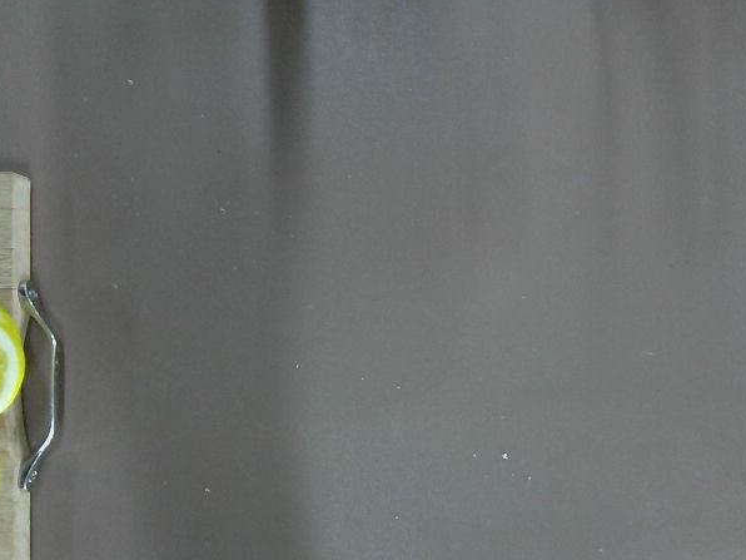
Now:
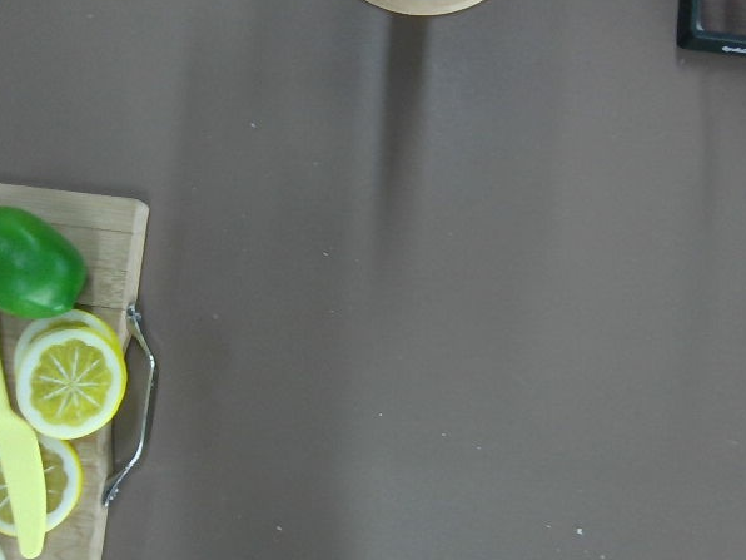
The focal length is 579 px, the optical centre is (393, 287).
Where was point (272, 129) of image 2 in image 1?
[151, 84]
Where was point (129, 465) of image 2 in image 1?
[43, 446]
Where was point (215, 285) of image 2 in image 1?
[111, 253]
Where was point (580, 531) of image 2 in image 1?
[505, 456]
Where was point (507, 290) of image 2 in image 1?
[412, 227]
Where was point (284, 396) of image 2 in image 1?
[197, 359]
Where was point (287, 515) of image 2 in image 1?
[214, 476]
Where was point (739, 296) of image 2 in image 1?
[642, 210]
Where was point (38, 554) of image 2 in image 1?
out of view
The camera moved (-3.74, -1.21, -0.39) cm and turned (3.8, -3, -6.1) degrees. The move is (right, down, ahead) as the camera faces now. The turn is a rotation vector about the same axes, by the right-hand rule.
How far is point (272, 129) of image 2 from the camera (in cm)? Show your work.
In image 1: (151, 84)
Lens distortion: small
With the camera's turn undone = (151, 84) rotated by (-3.8, 3, 6.1) degrees = (210, 108)
Shift in x = 210 - 272 = -62 px
Pixels from centre = 210 - 393 = -183 px
Depth = (focal length * move right - pixels from centre * move ahead) / shift = (579 * (-3.74) - (-183) * (-0.39)) / (-62) = (-2165.46 - 71.37) / (-62) = -2236.83 / (-62) = 36.1 cm
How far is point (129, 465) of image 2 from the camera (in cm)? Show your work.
In image 1: (43, 446)
Lens distortion: small
With the camera's turn undone = (43, 446) rotated by (-3.8, 3, 6.1) degrees = (61, 446)
Shift in x = 61 - 129 = -68 px
Pixels from centre = 61 - 393 = -332 px
Depth = (focal length * move right - pixels from centre * move ahead) / shift = (579 * (-3.74) - (-332) * (-0.39)) / (-68) = (-2165.46 - 129.48) / (-68) = -2294.94 / (-68) = 33.7 cm
